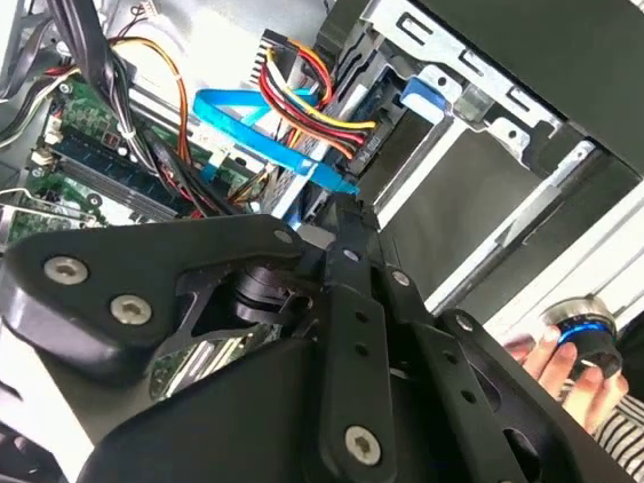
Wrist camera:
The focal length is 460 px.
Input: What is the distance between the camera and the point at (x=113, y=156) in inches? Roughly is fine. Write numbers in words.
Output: Thirteen inches.
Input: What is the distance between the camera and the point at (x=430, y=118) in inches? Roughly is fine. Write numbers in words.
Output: Seven inches.
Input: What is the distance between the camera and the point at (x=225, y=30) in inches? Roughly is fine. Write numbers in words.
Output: Twelve inches.
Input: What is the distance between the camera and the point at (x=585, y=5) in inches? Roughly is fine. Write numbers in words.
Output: Five inches.
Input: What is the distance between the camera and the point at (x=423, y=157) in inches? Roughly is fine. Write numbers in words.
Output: Seven inches.
